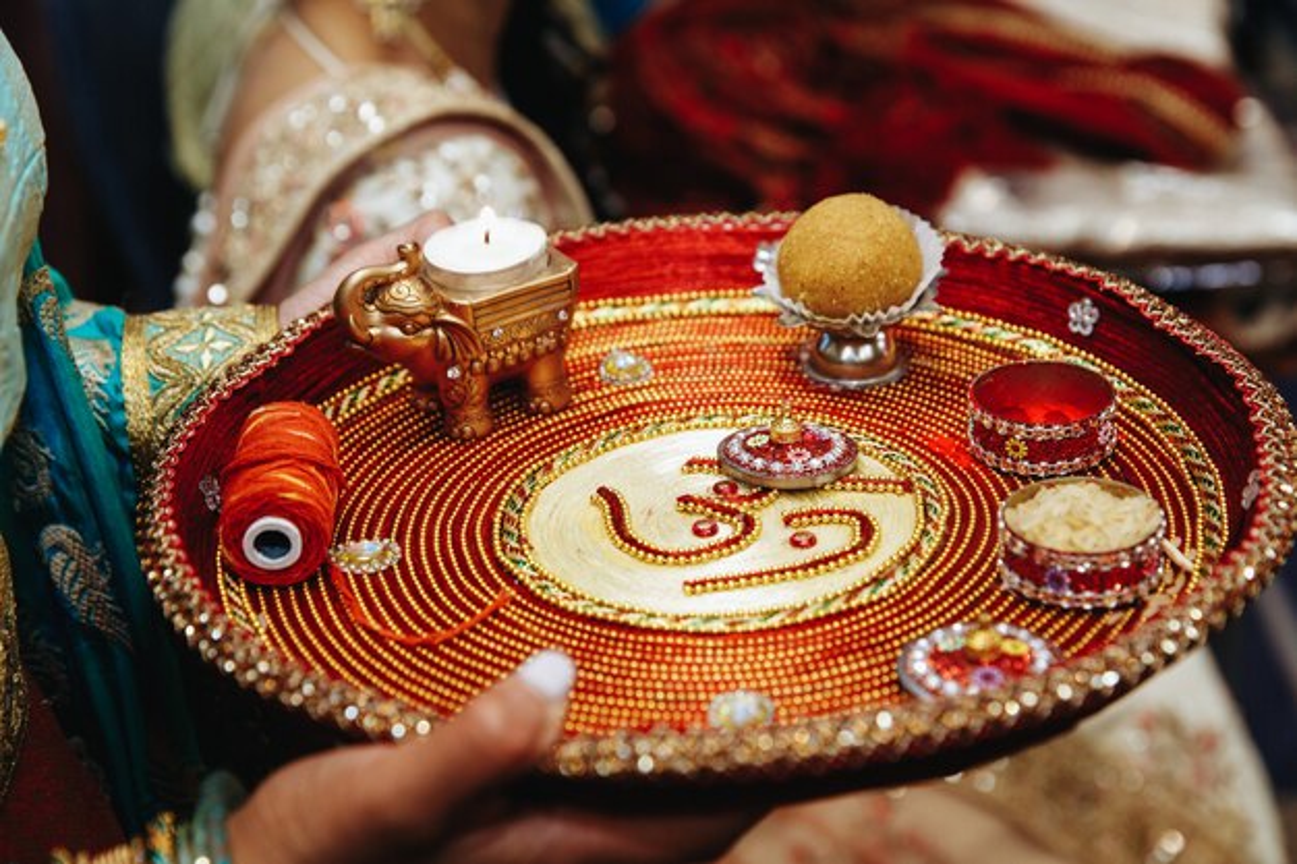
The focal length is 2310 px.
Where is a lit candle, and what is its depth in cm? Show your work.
Pixel: (485, 251)
Edge pixels: (425, 260), (548, 243)
Span in the image = sqrt((548 - 425)**2 + (260 - 243)**2) = 124 px
Real span ~ 3.8 cm
Distance from the camera = focal length * real span / span in the image = 2310 * 3.8 / 124 = 70.8 cm
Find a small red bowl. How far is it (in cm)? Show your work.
Pixel: (1080, 566)
Edge pixels: (1001, 550), (1161, 570)
Span in the image = sqrt((1161 - 1001)**2 + (570 - 550)**2) = 161 px
Real span ~ 4.4 cm
Distance from the camera = focal length * real span / span in the image = 2310 * 4.4 / 161 = 63.1 cm
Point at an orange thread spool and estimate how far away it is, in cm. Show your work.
Pixel: (280, 494)
Edge pixels: (266, 583), (295, 402)
Span in the image = sqrt((295 - 266)**2 + (583 - 402)**2) = 183 px
Real span ~ 5.2 cm
Distance from the camera = focal length * real span / span in the image = 2310 * 5.2 / 183 = 65.6 cm
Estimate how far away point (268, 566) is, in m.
0.662
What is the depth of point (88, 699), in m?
0.740
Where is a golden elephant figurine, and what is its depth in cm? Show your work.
Pixel: (465, 334)
Edge pixels: (334, 309), (562, 355)
Span in the image = sqrt((562 - 334)**2 + (355 - 309)**2) = 233 px
Real span ~ 7.1 cm
Distance from the camera = focal length * real span / span in the image = 2310 * 7.1 / 233 = 70.4 cm
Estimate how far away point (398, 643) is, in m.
0.643
